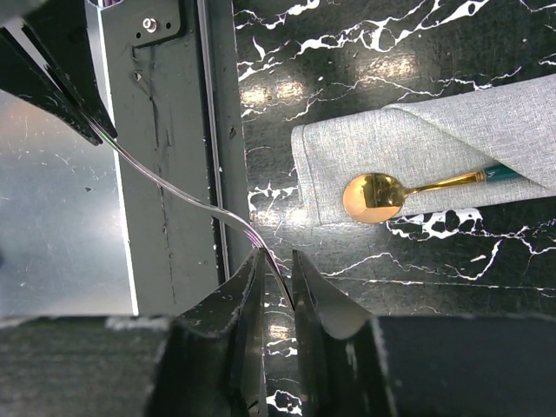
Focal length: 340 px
Query: Please tell me the depth of the gold spoon seen at (373, 198) as seen from the camera.
[a] 21.6 in [b] 10.1 in
Result: b
Query: Please tell me the depth of the surface at (519, 226) as seen from the camera.
[a] 10.0 in [b] 18.9 in
Result: a
Query: Please tell me the depth of the narrow case seen at (417, 143) as seen from the camera.
[a] 3.6 in [b] 5.9 in [c] 2.1 in [d] 9.9 in
Result: d
Query: Please tell me the depth of the surface at (168, 259) as seen from the camera.
[a] 15.1 in [b] 45.3 in [c] 21.8 in [d] 31.4 in
Result: a
